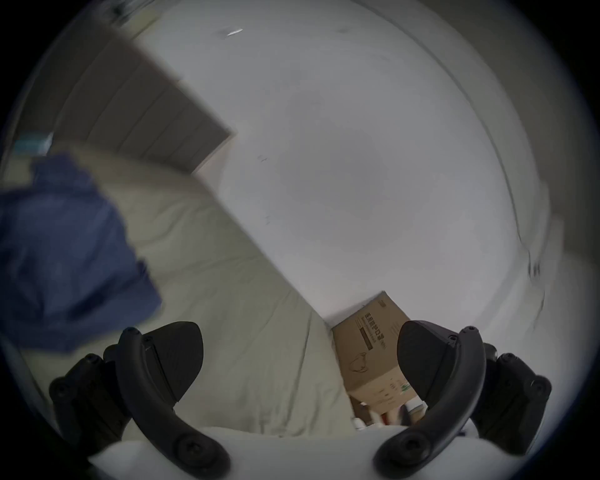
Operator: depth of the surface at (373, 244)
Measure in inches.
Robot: 44.7 inches
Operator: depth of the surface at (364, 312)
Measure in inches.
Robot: 46.7 inches
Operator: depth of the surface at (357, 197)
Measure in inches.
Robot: 42.6 inches
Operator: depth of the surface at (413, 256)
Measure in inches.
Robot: 45.1 inches
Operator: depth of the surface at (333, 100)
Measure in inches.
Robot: 37.6 inches
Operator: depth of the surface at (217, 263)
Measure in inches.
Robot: 22.5 inches
